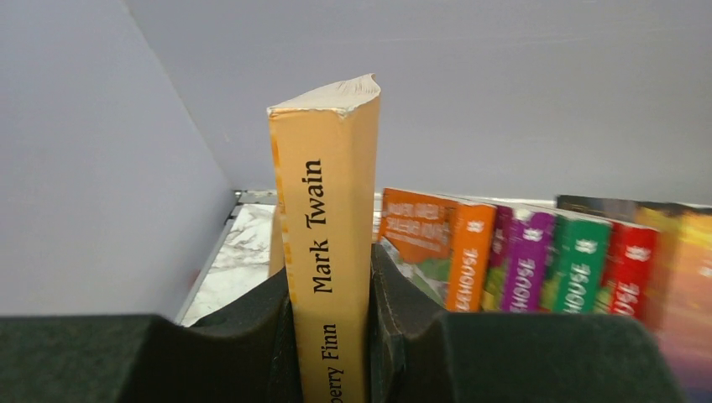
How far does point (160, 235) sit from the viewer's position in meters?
0.481

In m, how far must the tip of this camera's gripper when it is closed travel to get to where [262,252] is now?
0.399

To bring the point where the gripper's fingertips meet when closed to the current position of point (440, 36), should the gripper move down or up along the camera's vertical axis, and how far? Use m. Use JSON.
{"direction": "up", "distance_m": 0.193}

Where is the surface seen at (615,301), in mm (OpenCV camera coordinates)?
(126, 47, 177)

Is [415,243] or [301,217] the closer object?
[301,217]

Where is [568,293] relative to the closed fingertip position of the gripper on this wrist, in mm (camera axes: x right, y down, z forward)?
(114, 26, 36)

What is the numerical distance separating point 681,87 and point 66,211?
0.630m

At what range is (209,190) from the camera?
0.576 metres

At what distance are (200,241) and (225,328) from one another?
0.541m

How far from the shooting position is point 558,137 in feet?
1.422

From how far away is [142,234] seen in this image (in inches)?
17.82

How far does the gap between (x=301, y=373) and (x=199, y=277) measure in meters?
0.472

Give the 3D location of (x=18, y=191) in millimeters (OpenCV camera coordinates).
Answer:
(-303, -14, 320)

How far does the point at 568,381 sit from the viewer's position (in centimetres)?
3.0

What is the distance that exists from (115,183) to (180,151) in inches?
4.58

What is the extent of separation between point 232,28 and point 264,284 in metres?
0.401

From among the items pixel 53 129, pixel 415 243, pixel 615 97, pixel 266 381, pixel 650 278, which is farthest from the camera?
pixel 615 97

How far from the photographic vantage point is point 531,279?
0.194 meters

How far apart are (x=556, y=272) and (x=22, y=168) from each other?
1.417 ft

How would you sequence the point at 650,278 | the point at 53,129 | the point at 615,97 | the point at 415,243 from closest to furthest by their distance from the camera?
the point at 650,278, the point at 415,243, the point at 53,129, the point at 615,97

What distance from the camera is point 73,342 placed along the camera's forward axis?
0.105 feet

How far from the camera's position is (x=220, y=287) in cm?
49.3

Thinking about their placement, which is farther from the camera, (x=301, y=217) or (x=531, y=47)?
(x=531, y=47)

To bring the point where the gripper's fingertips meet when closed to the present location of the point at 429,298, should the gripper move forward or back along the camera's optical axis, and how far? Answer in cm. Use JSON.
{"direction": "back", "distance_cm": 6.1}

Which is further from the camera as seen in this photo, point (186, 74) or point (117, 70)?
point (186, 74)

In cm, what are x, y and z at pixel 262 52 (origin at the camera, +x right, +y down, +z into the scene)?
(-11.4, -18.1, 42.5)

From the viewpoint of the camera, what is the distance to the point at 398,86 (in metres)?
0.425
